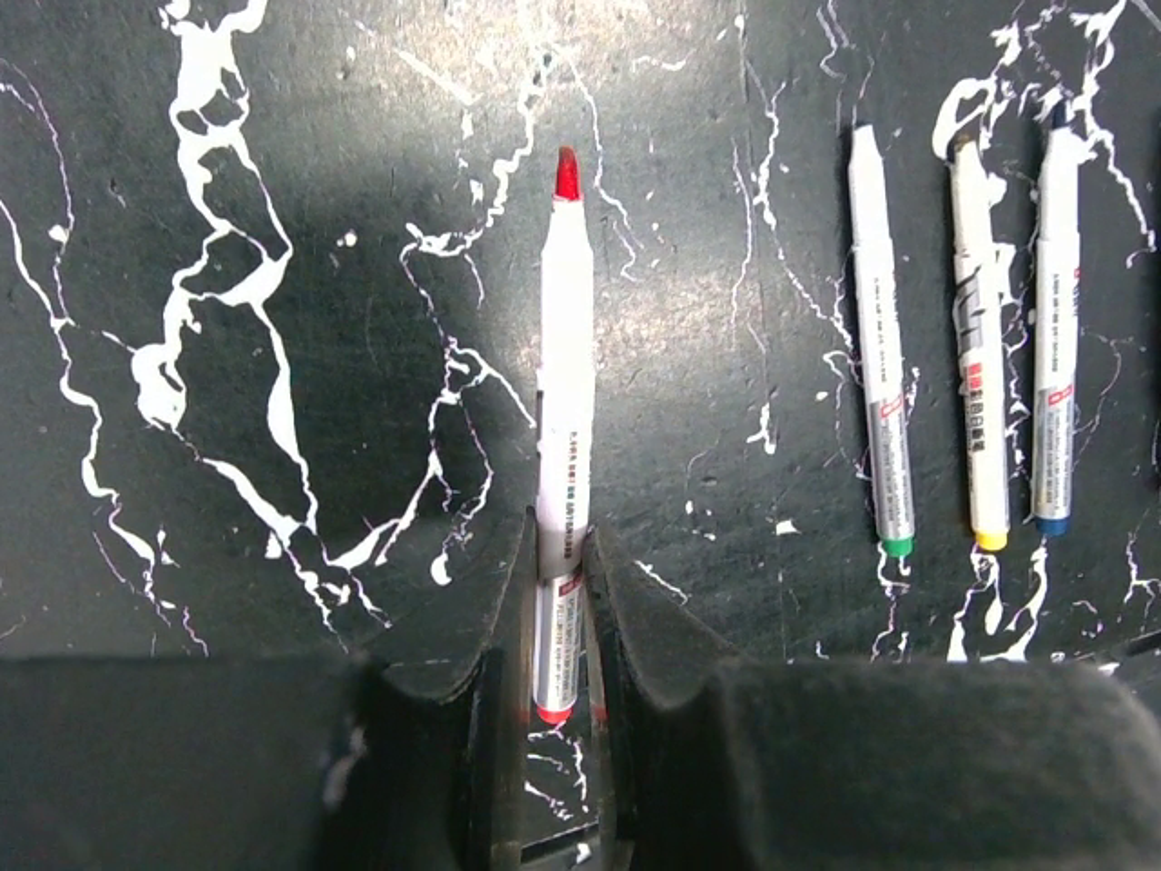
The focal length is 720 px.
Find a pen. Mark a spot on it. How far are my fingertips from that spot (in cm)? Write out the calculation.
Where the fingertips would meet: pixel (559, 530), depth ≈ 14.9 cm
Pen: pixel (880, 349), depth ≈ 19.7 cm
Forward = object depth - fingertip depth = 19.7 - 14.9 = 4.8 cm
Right of the fingertips ≈ 8.9 cm
Down from the fingertips ≈ -4.4 cm
Straight-line distance = sqrt(forward^2 + right^2 + down^2) = sqrt(4.8^2 + 8.9^2 + (-4.4)^2) = 11.0 cm
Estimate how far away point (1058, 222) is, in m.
0.198
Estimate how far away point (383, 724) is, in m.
0.044
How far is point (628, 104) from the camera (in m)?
0.169
